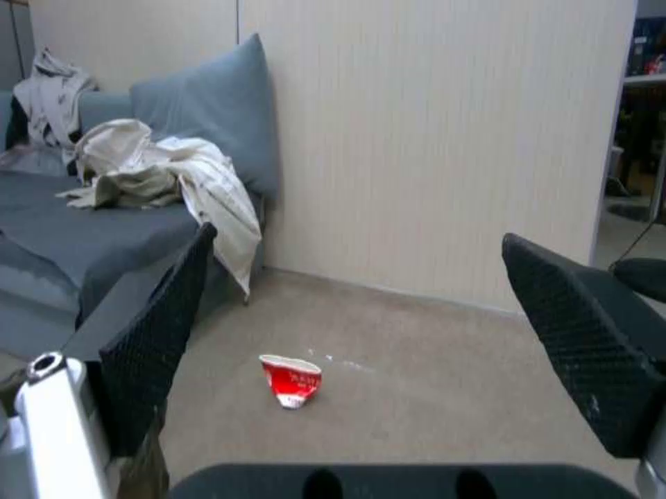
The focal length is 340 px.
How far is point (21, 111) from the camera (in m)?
1.577
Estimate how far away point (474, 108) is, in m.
1.093
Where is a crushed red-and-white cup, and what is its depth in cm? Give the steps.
Location: (292, 381)
Opposite edges: (266, 380), (319, 388)
Size in the image = √((319 − 266)² + (388 − 380)²) = 54 px
Real size ≈ 13.1 cm
Depth = focal length × real size / size in the image = 340 × 13.1 / 54 = 82.5 cm
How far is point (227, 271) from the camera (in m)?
1.158
